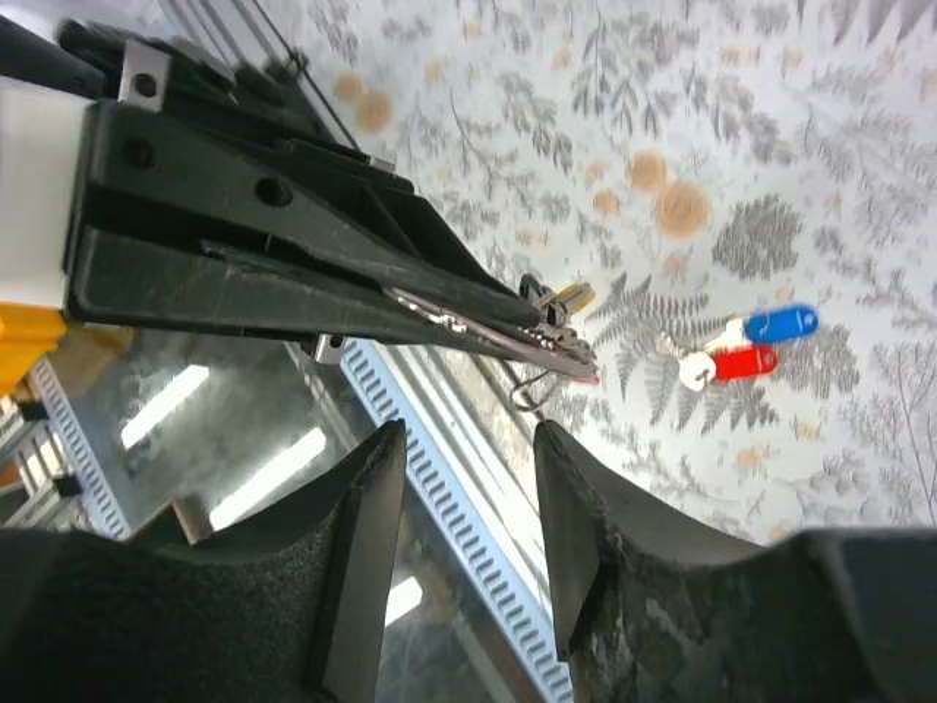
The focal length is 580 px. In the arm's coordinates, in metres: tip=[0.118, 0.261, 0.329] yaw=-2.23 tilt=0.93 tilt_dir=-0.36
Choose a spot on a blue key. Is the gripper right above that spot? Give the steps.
Blue key: at (785, 322)
Going straight down, the gripper lands at: (624, 381)
Offset right in the image ≈ 0.114 m
Offset up in the image ≈ 0.043 m
Image right, in the arm's axes = (cos(yaw), sin(yaw)) = (cos(-2.23), sin(-2.23)) = (-0.612, -0.790)
Image up, in the arm's axes = (-sin(yaw), cos(yaw)) = (0.790, -0.612)
Move = offset right × image right + offset up × image up = 0.114 × (-0.612, -0.790) + 0.043 × (0.790, -0.612) = (-0.036, -0.116) m
Goal = tip + move = (0.118, 0.261) + (-0.036, -0.116) = (0.082, 0.145) m
Length of the move = √((-0.036)² + (-0.116)²) = 0.121 m
Lined up (within 0.02 m)? 0.121 ≥ 0.02, so no
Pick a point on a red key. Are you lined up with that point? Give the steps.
Red key: at (756, 359)
Going straight down, the gripper lands at: (624, 381)
Offset right in the image ≈ 0.093 m
Offset up in the image ≈ 0.017 m
Image right, in the arm's axes = (cos(yaw), sin(yaw)) = (cos(-2.23), sin(-2.23)) = (-0.612, -0.790)
Image up, in the arm's axes = (-sin(yaw), cos(yaw)) = (0.790, -0.612)
Move = offset right × image right + offset up × image up = 0.093 × (-0.612, -0.790) + 0.017 × (0.790, -0.612) = (-0.043, -0.084) m
Goal = tip + move = (0.118, 0.261) + (-0.043, -0.084) = (0.075, 0.177) m
Length of the move = √((-0.043)² + (-0.084)²) = 0.094 m
Lined up (within 0.02 m)? 0.094 ≥ 0.02, so no
